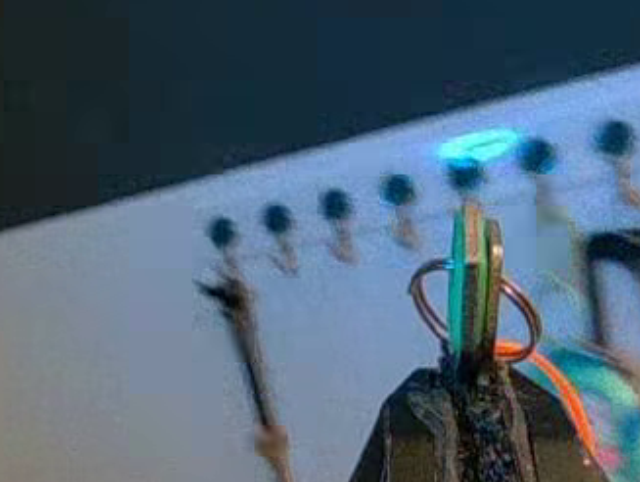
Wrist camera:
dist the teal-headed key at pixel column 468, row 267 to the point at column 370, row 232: 352 mm
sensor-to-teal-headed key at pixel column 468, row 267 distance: 101 mm
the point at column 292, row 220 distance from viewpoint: 478 mm
